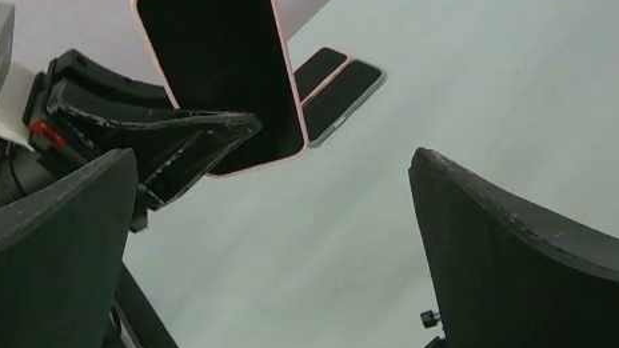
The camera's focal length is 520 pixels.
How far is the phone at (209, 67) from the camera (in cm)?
29.6
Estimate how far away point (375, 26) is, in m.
0.824
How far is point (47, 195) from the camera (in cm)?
10.6
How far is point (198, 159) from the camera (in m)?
0.322
